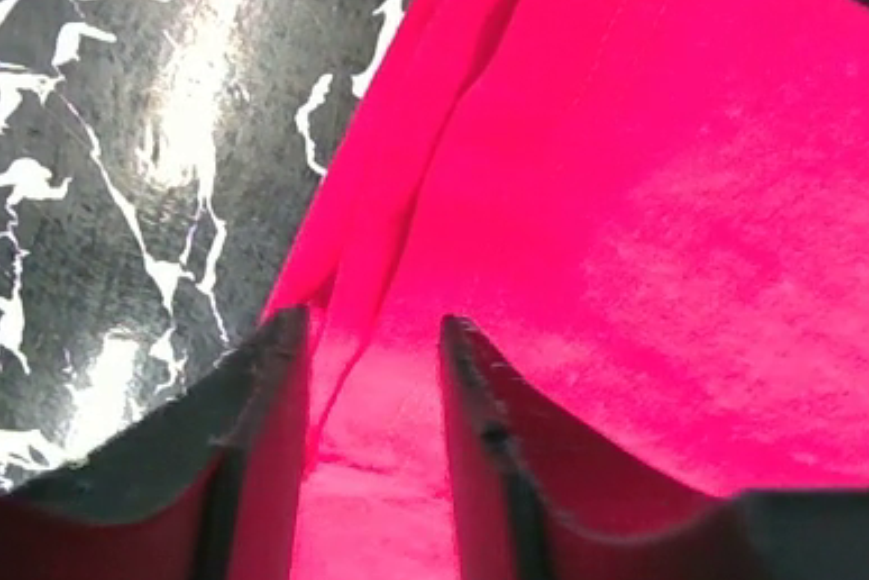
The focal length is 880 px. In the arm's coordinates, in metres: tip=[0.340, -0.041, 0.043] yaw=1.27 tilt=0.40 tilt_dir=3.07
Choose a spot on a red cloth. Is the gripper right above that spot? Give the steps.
Red cloth: pixel (789, 250)
Spot straight below the gripper: (390, 252)
Gap right in the picture ≈ 0.077 m
Gap up in the picture ≈ 0.005 m
Picture right, in the arm's axes = (cos(yaw), sin(yaw)) = (cos(1.27), sin(1.27)) = (0.296, 0.955)
Picture up, in the arm's axes = (-sin(yaw), cos(yaw)) = (-0.955, 0.296)
Move = gap right × picture right + gap up × picture up = 0.077 × (0.296, 0.955) + 0.005 × (-0.955, 0.296) = (0.018, 0.075) m
Goal = tip + move = (0.340, -0.041) + (0.018, 0.075) = (0.358, 0.034) m
Distance to move = √(0.018² + 0.075²) = 0.077 m
Lined up (within 0.02 m)? 0.077 ≥ 0.02, so no
